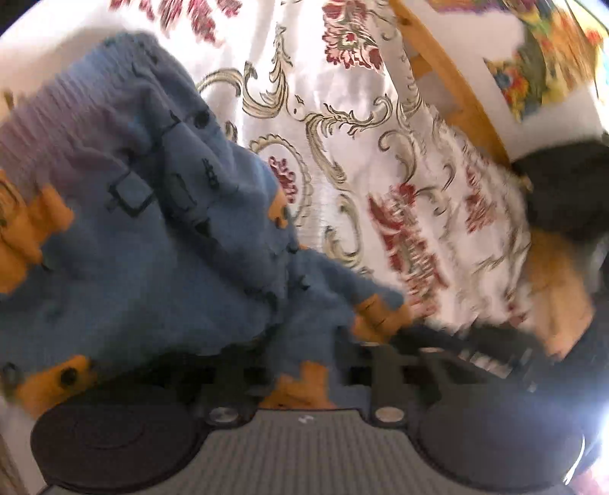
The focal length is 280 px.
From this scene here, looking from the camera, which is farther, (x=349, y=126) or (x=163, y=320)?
(x=349, y=126)

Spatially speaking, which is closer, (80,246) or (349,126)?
(80,246)

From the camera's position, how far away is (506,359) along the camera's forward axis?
0.17m

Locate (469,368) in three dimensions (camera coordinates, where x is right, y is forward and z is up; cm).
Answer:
(5.1, 7.4, -3.3)

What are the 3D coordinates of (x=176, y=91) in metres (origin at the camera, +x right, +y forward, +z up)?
(-0.053, 0.090, 0.069)

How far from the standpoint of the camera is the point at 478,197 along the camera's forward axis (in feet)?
1.38

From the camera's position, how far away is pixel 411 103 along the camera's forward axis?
34.6 cm

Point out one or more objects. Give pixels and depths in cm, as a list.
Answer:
- pants (145, 236): 8.9 cm

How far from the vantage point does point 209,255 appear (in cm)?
11.8

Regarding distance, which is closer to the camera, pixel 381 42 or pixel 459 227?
pixel 381 42

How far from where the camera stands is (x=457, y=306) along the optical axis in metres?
0.35

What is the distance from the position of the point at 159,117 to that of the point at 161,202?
0.110 ft

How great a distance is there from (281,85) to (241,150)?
0.456 feet

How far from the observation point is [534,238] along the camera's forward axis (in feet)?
2.02

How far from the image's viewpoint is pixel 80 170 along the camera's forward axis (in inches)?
2.58

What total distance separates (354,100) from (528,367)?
1.043 feet

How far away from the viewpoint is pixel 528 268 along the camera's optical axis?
559 mm

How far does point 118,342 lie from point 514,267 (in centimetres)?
63.2
